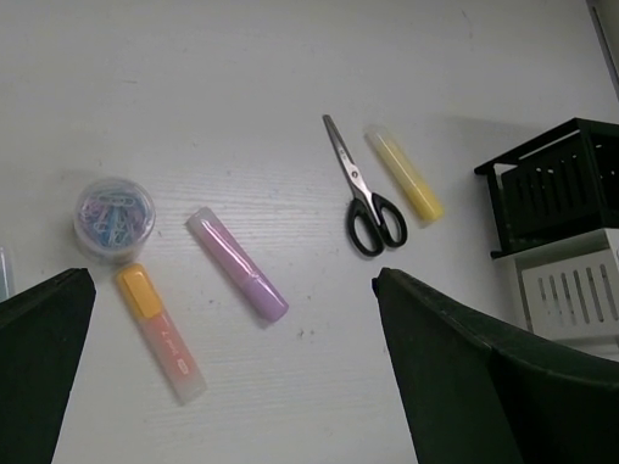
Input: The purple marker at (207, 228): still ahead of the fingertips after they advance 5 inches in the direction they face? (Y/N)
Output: Y.
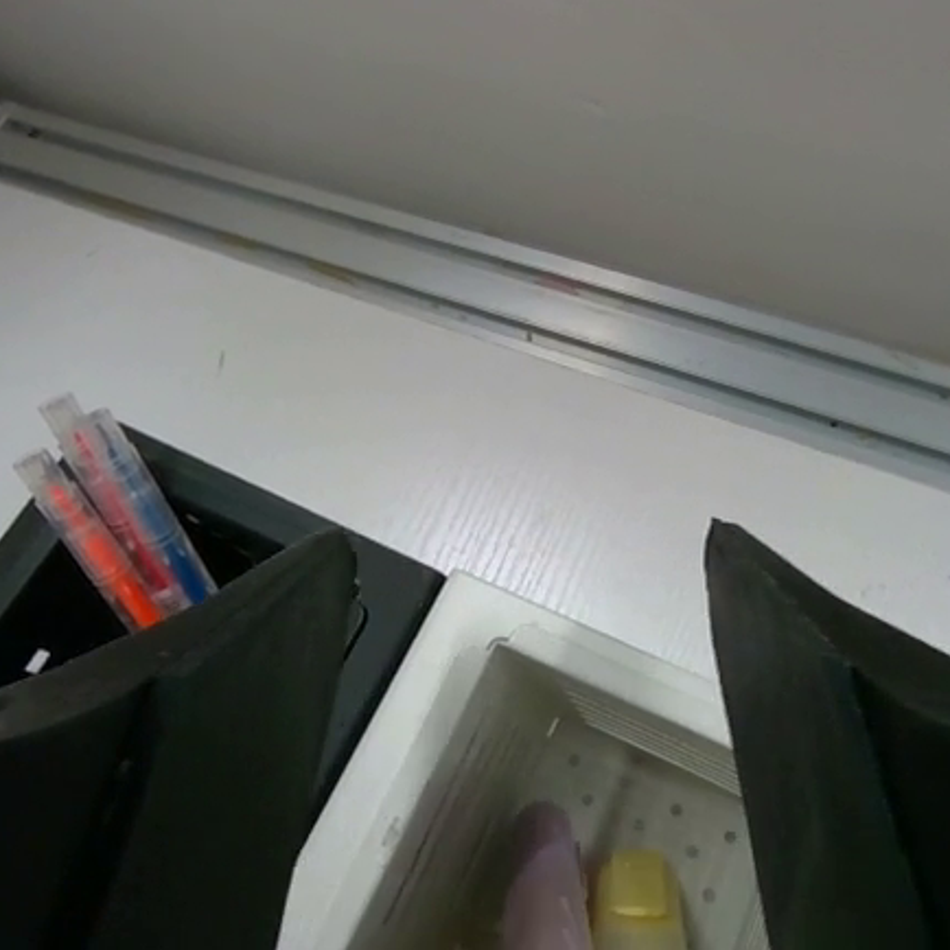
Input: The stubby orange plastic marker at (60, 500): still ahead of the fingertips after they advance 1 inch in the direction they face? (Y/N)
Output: Y.
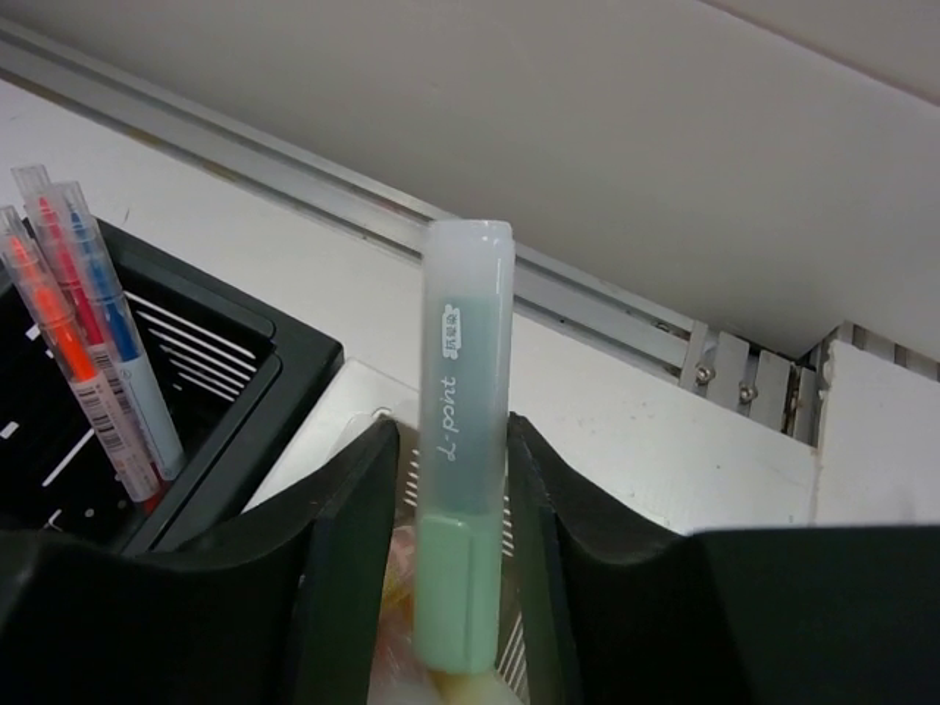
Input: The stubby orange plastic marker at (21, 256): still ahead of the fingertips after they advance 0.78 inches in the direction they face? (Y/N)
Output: Y.
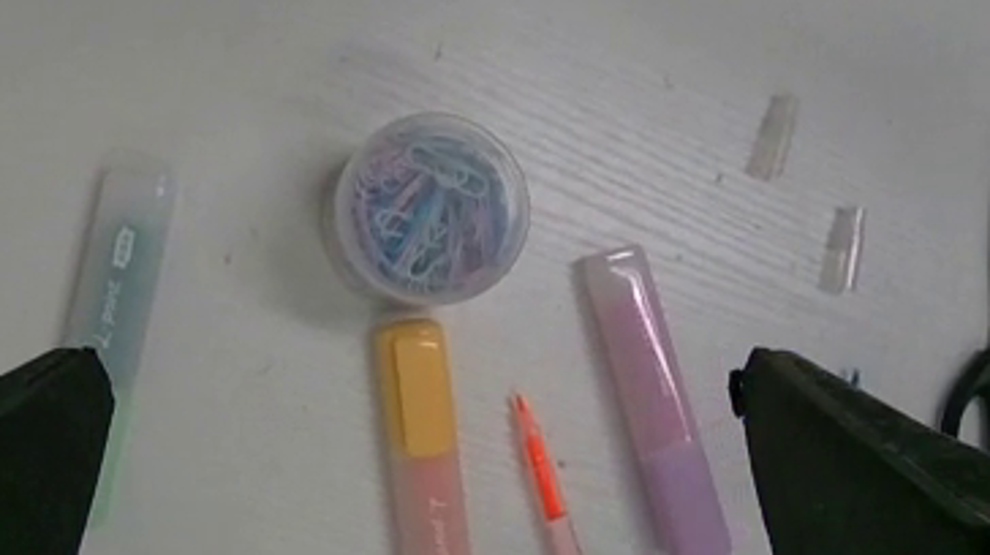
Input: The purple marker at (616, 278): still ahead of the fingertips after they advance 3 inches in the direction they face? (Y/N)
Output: Y.
